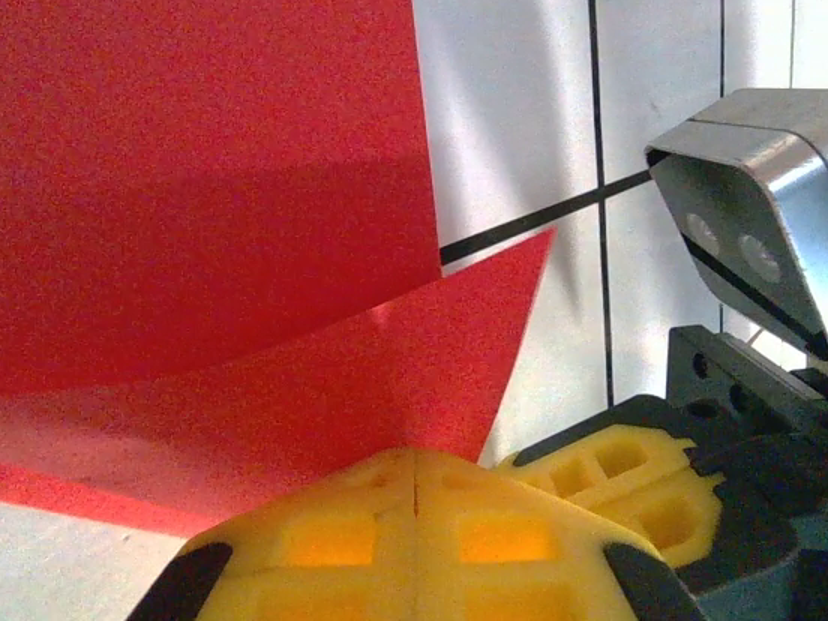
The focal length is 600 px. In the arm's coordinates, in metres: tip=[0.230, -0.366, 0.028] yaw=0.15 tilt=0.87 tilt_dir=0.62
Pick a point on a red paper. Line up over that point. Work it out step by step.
Red paper: at (210, 441)
Going straight down, the gripper lands at: (333, 447)
Offset right in the picture ≈ -0.027 m
Offset up in the picture ≈ 0.012 m
Picture right, in the arm's axes = (cos(yaw), sin(yaw)) = (cos(0.15), sin(0.15)) = (0.989, 0.149)
Picture up, in the arm's axes = (-sin(yaw), cos(yaw)) = (-0.149, 0.989)
Move = offset right × picture right + offset up × picture up = -0.027 × (0.989, 0.149) + 0.012 × (-0.149, 0.989) = (-0.028, 0.008) m
New position = tip + move = (0.230, -0.366) + (-0.028, 0.008) = (0.202, -0.358) m
Distance to move = √((-0.028)² + 0.008²) = 0.029 m
Lined up to begin with (within 0.02 m)? 0.029 ≥ 0.02, so no
